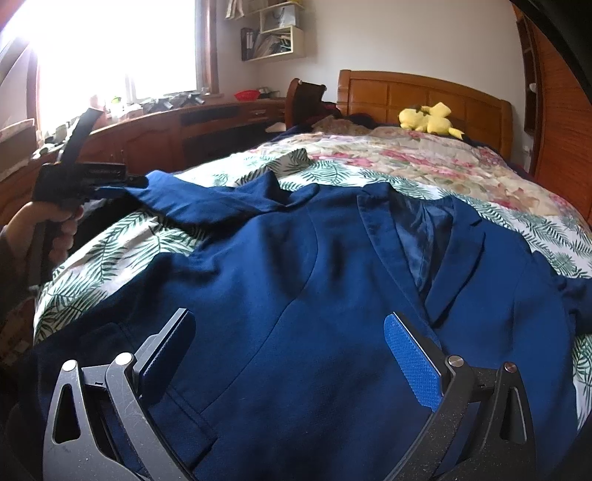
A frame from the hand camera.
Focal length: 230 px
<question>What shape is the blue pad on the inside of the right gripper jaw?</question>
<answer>It is roughly a flat rectangle.</answer>
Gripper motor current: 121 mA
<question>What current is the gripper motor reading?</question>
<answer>121 mA</answer>
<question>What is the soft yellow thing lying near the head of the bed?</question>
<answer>It looks like a plush toy.</answer>
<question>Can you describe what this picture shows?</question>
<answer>A dark blue jacket is spread out on a bed in a bedroom with wooden furniture, with gripper jaws in the foreground and a hand holding a black device at the left.</answer>
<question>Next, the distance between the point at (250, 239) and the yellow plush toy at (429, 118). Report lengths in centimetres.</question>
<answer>My estimate is 157.6 cm.</answer>
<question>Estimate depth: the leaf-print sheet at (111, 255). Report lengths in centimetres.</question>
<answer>Roughly 23.9 cm.</answer>
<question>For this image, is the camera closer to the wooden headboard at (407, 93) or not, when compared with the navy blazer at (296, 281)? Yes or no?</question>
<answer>no</answer>
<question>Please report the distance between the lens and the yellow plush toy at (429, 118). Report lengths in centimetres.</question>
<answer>113.6 cm, roughly.</answer>
